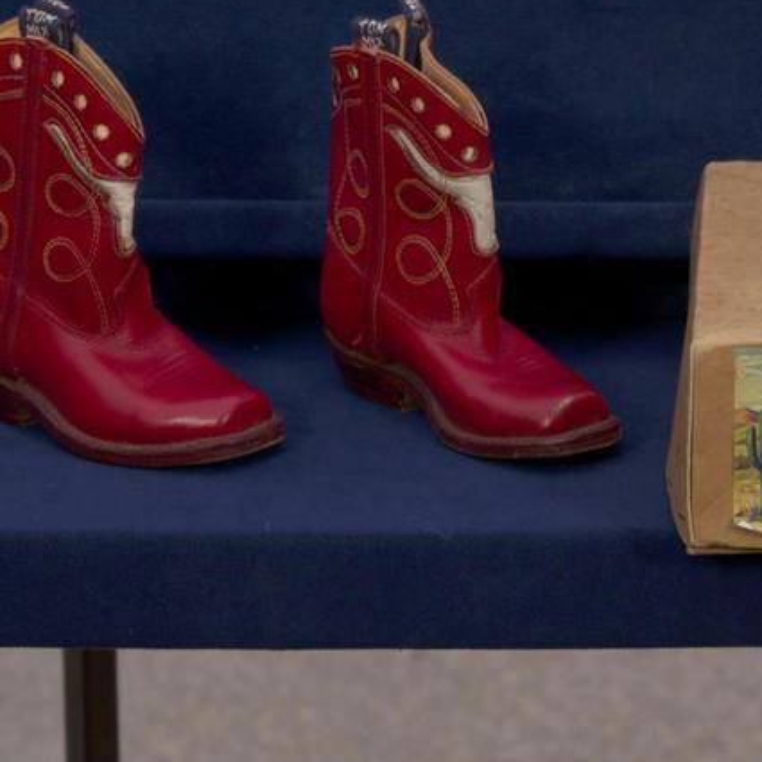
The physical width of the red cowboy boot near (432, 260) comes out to 0.07 metres.
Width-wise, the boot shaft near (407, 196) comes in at 0.06 metres.
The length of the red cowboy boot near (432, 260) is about 0.17 metres.
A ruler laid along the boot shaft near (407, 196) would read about 0.12 metres.
